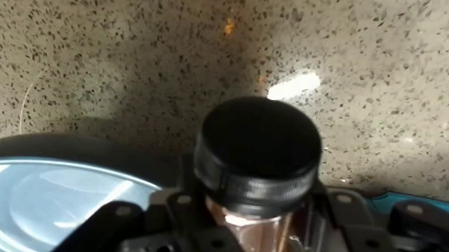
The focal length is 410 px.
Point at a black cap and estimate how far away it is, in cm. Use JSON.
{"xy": [257, 150], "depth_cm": 12.8}
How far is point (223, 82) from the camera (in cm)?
29.8
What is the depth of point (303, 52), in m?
0.28
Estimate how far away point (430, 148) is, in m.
0.30
